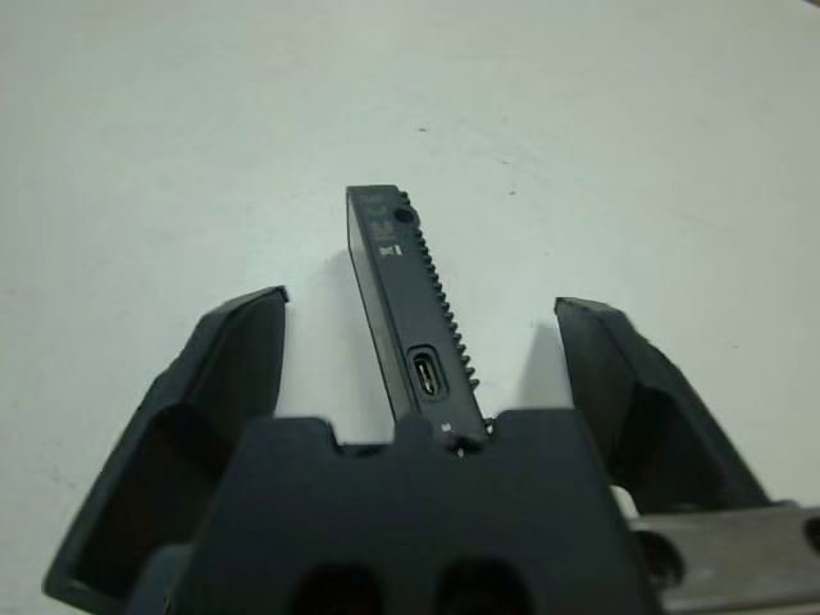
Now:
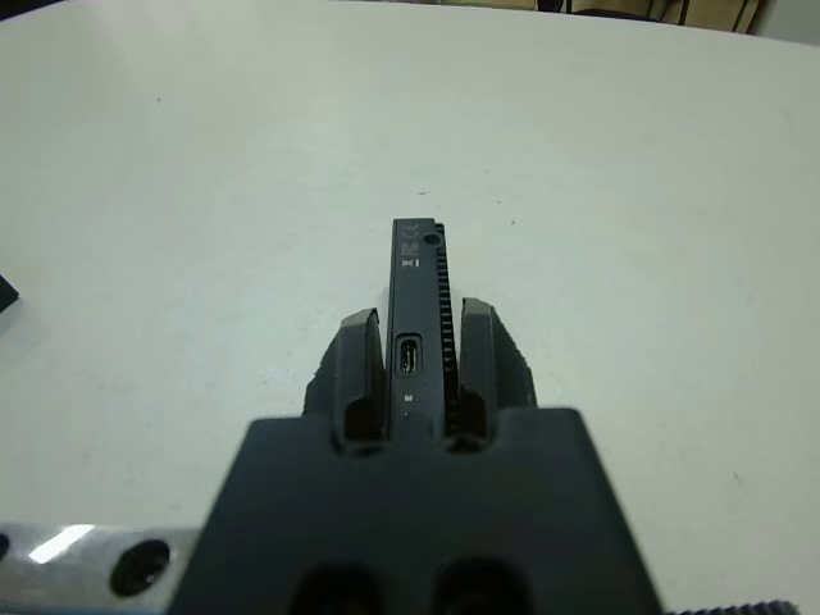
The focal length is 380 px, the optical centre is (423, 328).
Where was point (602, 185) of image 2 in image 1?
[629, 154]
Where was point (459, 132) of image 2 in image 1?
[486, 47]
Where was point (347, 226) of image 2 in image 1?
[322, 140]
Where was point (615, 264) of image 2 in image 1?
[609, 254]
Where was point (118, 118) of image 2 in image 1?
out of view
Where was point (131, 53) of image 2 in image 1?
out of view
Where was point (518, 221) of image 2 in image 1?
[519, 177]
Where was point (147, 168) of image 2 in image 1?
[114, 22]
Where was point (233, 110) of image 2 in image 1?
out of view
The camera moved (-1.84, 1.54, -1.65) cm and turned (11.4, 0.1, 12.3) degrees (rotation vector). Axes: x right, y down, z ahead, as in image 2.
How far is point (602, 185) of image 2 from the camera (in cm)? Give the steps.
Same point in image 1: (629, 154)
Lens distortion: small
Corrected for the turn = (629, 154) rotated by (-11.4, -0.1, -12.3) degrees = (582, 203)
Disparity in x = 582 - 602 = -20 px
Pixels from centre = 582 - 423 = 159 px
Depth = (focal length * move right - pixels from centre * move ahead) / disparity = (380 * (-1.84) - 159 * (-1.65)) / (-20) = (-699.2 - (-262.35)) / (-20) = -436.85 / (-20) = 21.8 cm
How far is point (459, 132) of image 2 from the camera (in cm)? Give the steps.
Same point in image 1: (486, 47)
Lens distortion: small
Corrected for the turn = (486, 47) rotated by (-11.4, -0.1, -12.3) degrees = (431, 144)
Disparity in x = 431 - 459 = -28 px
Pixels from centre = 431 - 423 = 8 px
Depth = (focal length * move right - pixels from centre * move ahead) / disparity = (380 * (-1.84) - 8 * (-1.65)) / (-28) = (-699.2 - (-13.2)) / (-28) = -686 / (-28) = 24.5 cm
